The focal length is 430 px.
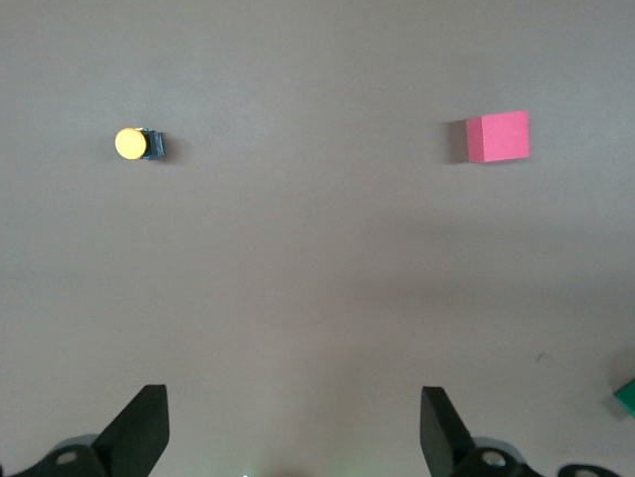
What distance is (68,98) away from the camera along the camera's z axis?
606 mm

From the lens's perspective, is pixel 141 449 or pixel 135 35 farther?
pixel 135 35

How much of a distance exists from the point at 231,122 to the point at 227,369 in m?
0.378

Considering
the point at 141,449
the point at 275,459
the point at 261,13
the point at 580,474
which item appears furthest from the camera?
the point at 275,459

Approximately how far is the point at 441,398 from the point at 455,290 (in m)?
0.543

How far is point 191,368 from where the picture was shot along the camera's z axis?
2.231 feet

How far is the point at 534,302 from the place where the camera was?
65.4 centimetres

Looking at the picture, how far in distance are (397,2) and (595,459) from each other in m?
0.784

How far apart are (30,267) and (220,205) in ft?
1.015

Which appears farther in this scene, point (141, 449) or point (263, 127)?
point (263, 127)

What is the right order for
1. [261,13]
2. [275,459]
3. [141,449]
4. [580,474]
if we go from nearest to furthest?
[580,474] < [141,449] < [261,13] < [275,459]

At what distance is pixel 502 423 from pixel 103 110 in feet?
2.553

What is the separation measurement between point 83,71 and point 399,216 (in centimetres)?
48.7

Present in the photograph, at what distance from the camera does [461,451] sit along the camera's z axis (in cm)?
11.3

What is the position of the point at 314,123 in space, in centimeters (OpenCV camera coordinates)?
(-0.4, -16.1, 60.9)

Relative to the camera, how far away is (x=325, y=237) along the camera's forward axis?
2.097 ft

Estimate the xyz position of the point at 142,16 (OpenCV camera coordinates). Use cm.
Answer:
(-23.6, -30.0, 58.6)

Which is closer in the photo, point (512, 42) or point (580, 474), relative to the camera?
point (580, 474)

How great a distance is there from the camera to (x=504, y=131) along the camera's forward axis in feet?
1.806

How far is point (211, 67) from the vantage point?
0.597 meters

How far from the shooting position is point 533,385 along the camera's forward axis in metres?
0.679

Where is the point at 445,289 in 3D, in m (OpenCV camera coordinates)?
(0.195, 0.078, 0.652)

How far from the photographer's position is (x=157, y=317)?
66.5 centimetres
